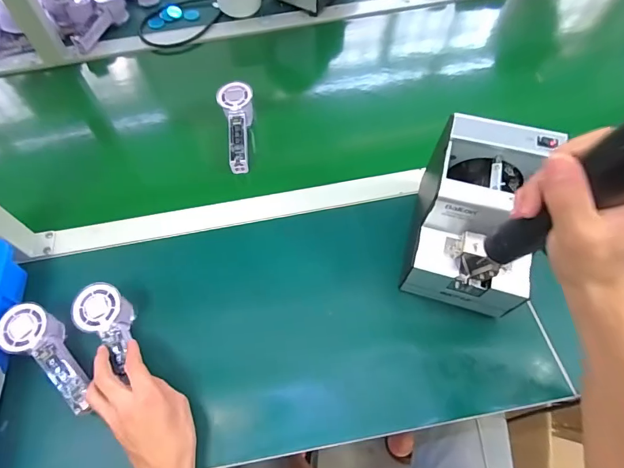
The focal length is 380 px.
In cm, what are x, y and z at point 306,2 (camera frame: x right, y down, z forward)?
(-1.3, -48.3, 80.4)

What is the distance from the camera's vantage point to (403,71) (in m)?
0.77

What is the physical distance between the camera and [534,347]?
0.50m

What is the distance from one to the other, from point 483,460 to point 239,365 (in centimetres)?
37.1

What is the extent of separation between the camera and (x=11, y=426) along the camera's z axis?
0.43m

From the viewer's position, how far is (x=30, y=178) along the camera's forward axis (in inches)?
30.48

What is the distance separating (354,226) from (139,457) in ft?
1.31

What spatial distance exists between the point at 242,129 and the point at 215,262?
22.1cm

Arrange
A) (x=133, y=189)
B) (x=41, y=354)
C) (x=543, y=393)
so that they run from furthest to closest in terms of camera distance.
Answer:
1. (x=133, y=189)
2. (x=543, y=393)
3. (x=41, y=354)

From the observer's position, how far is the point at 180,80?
5.757 feet

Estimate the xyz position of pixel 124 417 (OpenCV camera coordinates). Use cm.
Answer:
(-18.6, 18.2, 36.6)

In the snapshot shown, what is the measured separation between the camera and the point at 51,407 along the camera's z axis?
455 millimetres

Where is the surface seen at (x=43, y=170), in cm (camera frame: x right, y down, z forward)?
(-59.9, -14.1, 80.8)

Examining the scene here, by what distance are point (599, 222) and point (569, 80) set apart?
1.79 m

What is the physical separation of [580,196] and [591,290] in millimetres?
78

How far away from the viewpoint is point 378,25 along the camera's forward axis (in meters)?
0.95

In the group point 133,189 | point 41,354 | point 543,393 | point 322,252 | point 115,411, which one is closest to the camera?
point 115,411

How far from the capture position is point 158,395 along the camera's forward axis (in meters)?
0.38

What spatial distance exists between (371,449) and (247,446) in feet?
2.51

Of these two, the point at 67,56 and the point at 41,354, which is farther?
the point at 67,56

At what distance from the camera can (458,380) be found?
46.5cm

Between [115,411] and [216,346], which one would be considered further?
[216,346]

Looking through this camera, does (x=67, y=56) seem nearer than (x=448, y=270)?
No
